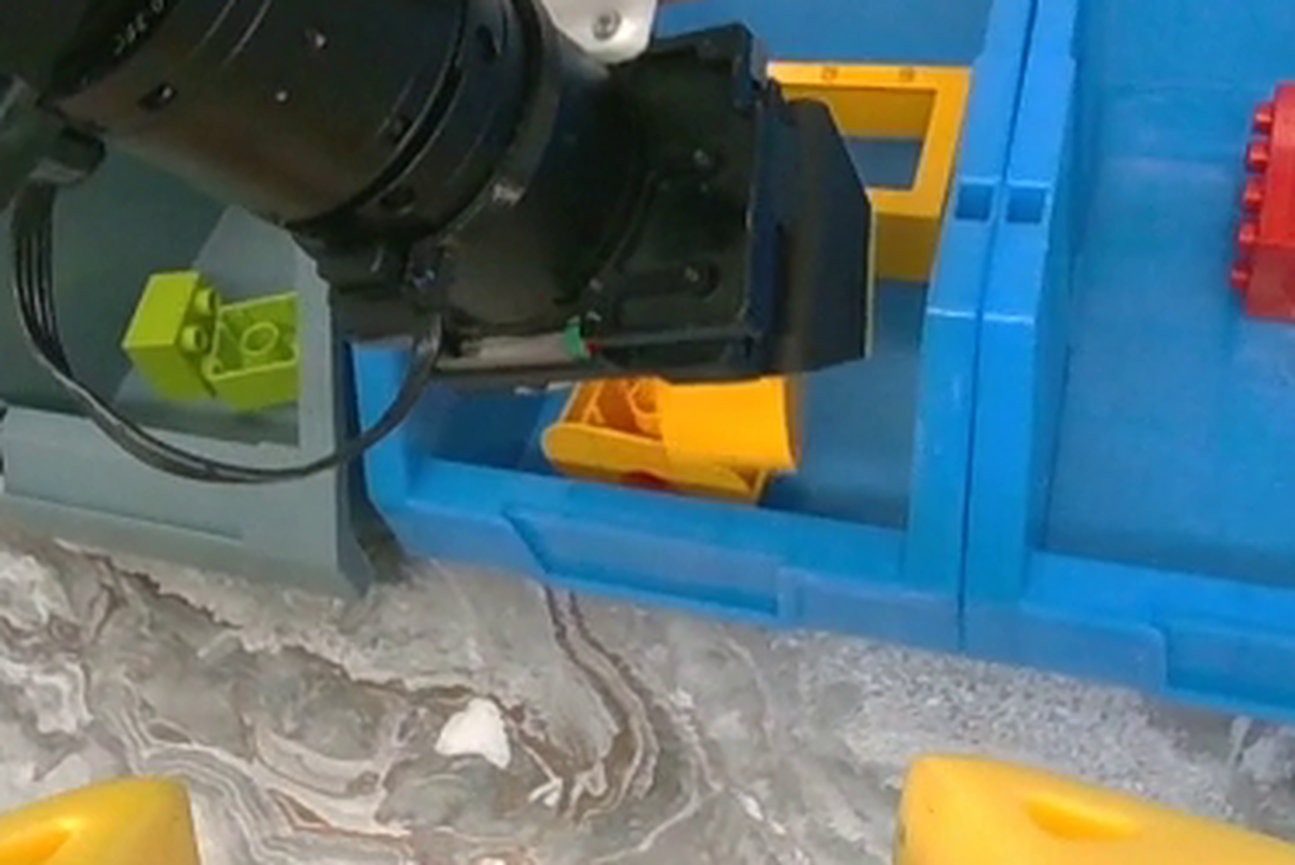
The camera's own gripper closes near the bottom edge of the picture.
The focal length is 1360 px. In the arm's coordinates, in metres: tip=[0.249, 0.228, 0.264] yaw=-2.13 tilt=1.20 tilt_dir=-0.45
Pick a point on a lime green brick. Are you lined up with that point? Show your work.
Lime green brick: at (234, 335)
Where the gripper would land if it went straight down: below the image
Error right in the image ≈ -0.165 m
Error up in the image ≈ 0.272 m
Image right, in the arm's axes = (cos(yaw), sin(yaw)) = (cos(-2.13), sin(-2.13)) = (-0.531, -0.848)
Image up, in the arm's axes = (-sin(yaw), cos(yaw)) = (0.848, -0.531)
Move = error right × image right + error up × image up = -0.165 × (-0.531, -0.848) + 0.272 × (0.848, -0.531) = (0.318, -0.005) m
New position = tip + move = (0.249, 0.228) + (0.318, -0.005) = (0.567, 0.223) m
Length of the move = √(0.318² + (-0.005)²) = 0.318 m
Lined up (within 0.02 m)? 0.318 ≥ 0.02, so no
